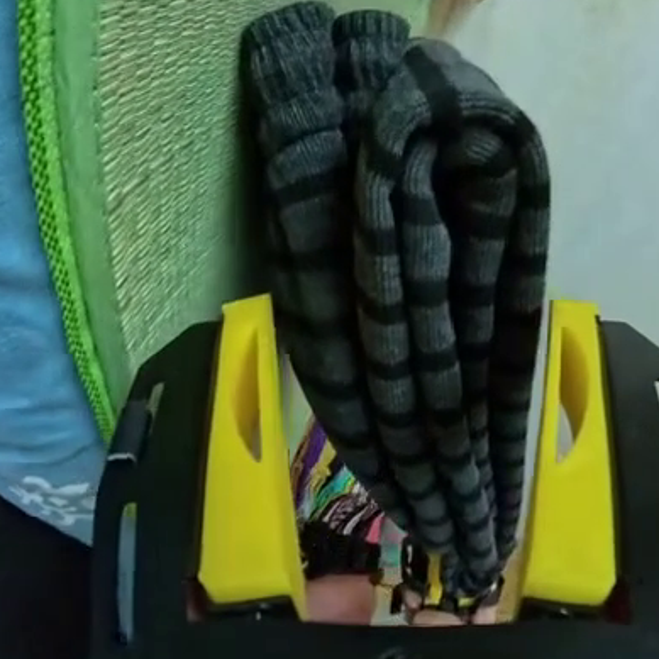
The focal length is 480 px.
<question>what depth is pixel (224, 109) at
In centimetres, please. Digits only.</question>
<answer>17</answer>
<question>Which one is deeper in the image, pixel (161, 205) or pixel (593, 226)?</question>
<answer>pixel (593, 226)</answer>
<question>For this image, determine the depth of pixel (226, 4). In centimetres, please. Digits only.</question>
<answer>13</answer>
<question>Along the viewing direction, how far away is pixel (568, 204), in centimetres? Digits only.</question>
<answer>93</answer>
